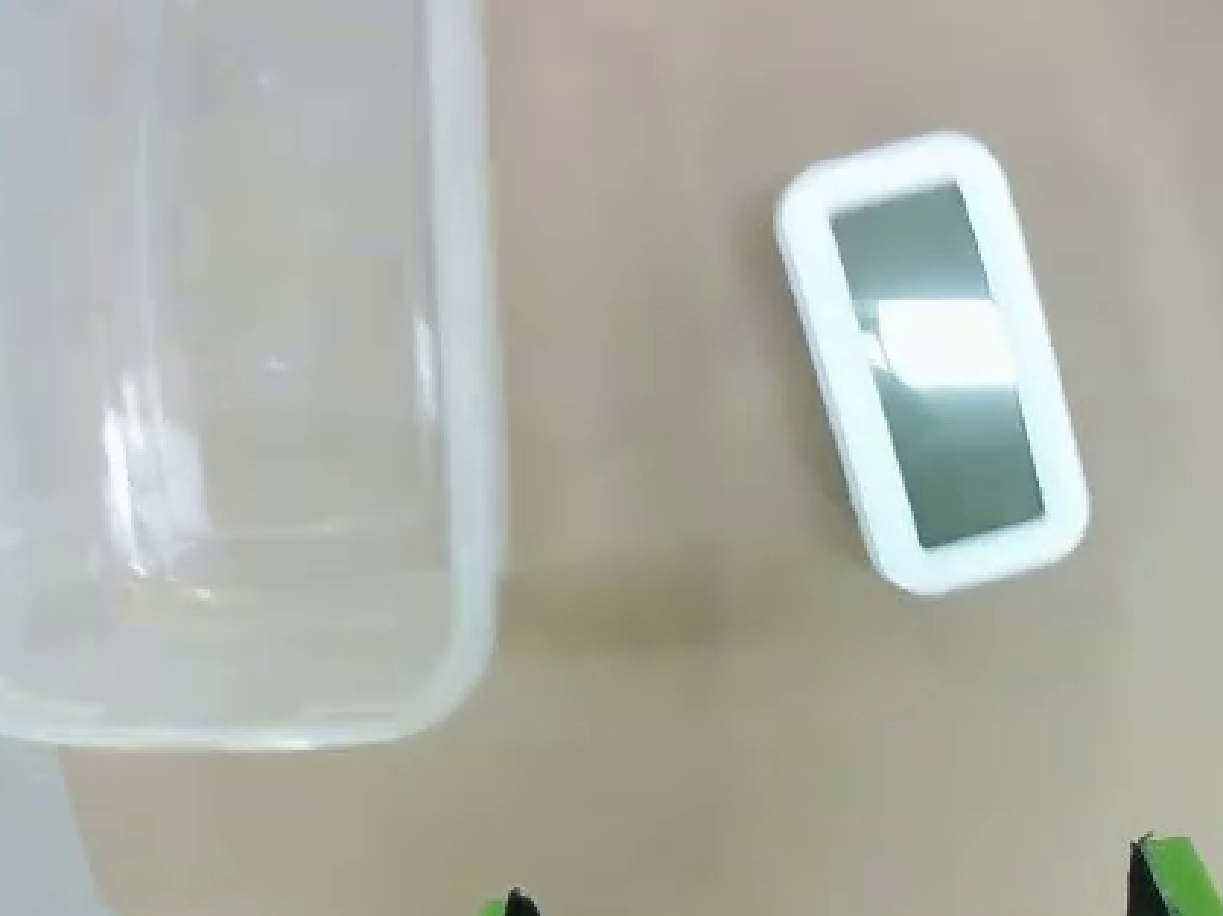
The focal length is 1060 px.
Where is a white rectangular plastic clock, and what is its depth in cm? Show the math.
Position in the image: (903, 237)
Edge pixels: (876, 151), (996, 577)
Span in pixels = sqrt((996 - 876)^2 + (577 - 151)^2) = 443 px
True span ≈ 13.5 cm
Distance = focal length * true span / span in pixels = 1060 * 13.5 / 443 = 32.3 cm
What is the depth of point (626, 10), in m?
0.326
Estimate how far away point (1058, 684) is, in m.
0.380
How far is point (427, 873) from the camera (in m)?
0.404
